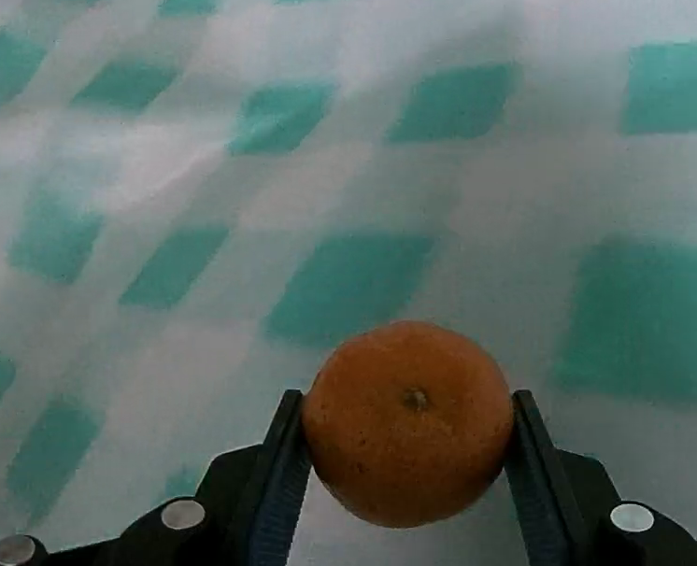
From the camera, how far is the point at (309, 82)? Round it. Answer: 0.34 metres
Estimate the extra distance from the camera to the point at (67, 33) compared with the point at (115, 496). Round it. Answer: 0.17 metres
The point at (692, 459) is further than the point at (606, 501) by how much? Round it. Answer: 0.04 metres
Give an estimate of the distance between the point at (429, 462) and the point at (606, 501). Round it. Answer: 0.03 metres
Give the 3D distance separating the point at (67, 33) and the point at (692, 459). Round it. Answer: 0.45 metres
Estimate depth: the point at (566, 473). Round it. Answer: 0.09 metres
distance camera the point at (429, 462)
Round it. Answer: 0.10 metres
